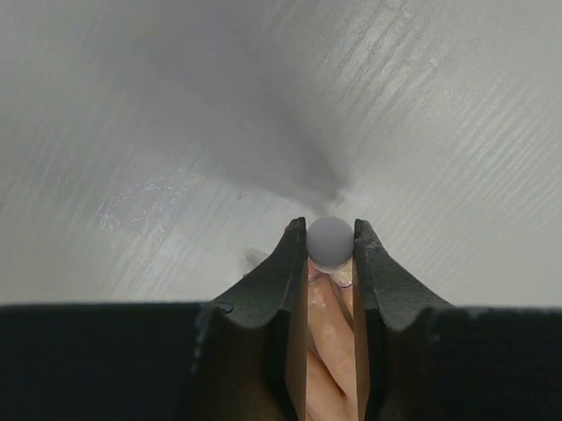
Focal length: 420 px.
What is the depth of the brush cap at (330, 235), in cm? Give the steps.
Physical size ~ 1.8 cm
Edge pixels: (330, 216), (330, 272)
Apparent size = 272 - 216 = 56 px
Depth = focal length * physical size / apparent size = 420 * 1.8 / 56 = 13.5 cm
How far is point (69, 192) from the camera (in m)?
0.141
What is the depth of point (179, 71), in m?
0.127
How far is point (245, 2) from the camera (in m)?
0.120
